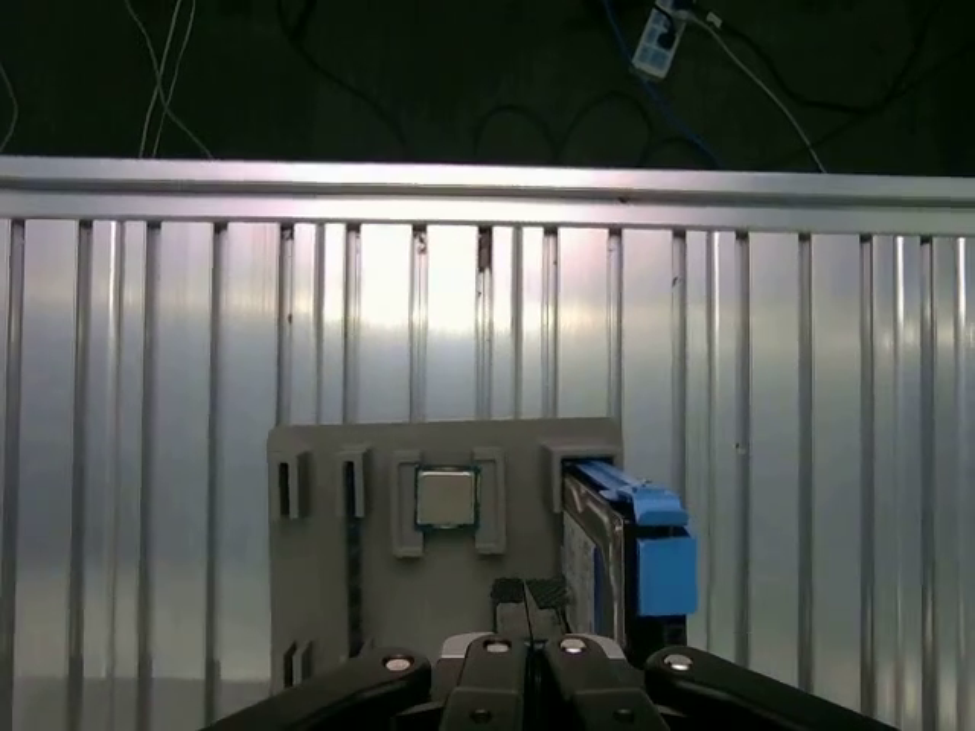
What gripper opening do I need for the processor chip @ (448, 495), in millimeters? About 34 millimeters
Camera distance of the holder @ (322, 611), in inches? About 13.8 inches
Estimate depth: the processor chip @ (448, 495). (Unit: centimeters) About 34.1 centimeters
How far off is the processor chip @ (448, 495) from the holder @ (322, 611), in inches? About 4.0 inches
